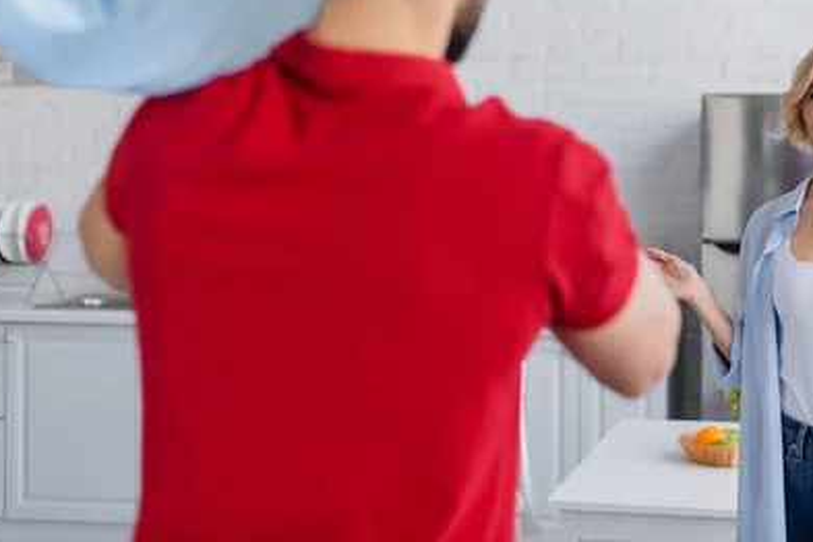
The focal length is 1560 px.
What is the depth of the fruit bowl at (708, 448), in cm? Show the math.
Opposite edges: (679, 444), (738, 444)
Real size: about 12.4 cm
Size in pixels = 738 - 679 = 59 px
Distance = focal length * real size / size in pixels = 1560 * 12.4 / 59 = 327.9 cm
